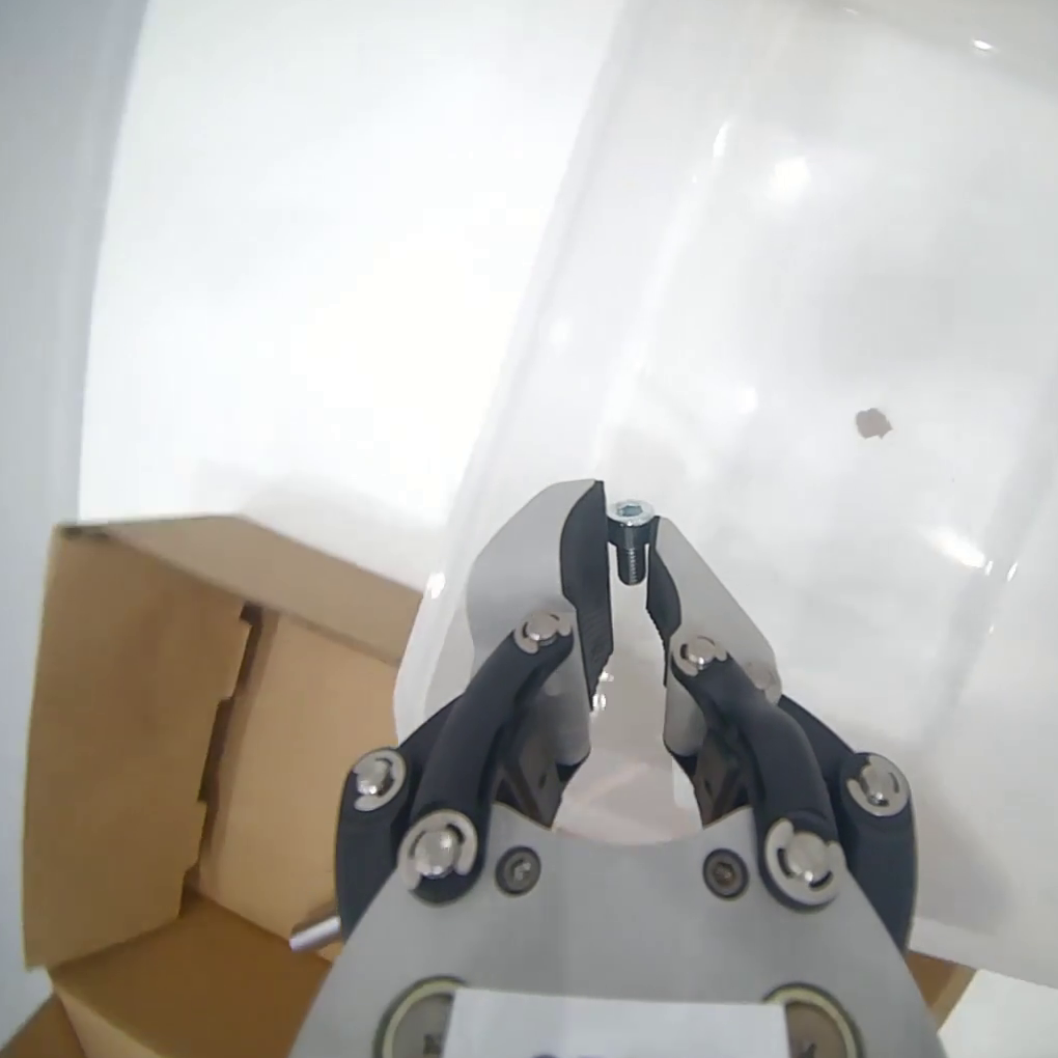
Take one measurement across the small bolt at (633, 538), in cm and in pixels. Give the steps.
Real span: about 2.2 cm
Opposite edges: (633, 500), (633, 585)
Span in the image = 585 - 500 = 85 px
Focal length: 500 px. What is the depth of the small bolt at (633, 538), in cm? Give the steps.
Depth = focal length * real span / span in the image = 500 * 2.2 / 85 = 12.9 cm
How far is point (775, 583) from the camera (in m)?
0.198
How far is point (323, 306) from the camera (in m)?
0.207
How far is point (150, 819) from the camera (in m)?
0.193
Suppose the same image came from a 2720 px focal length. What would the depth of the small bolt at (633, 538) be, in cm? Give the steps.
Depth = focal length * real span / span in the image = 2720 * 2.2 / 85 = 70.4 cm
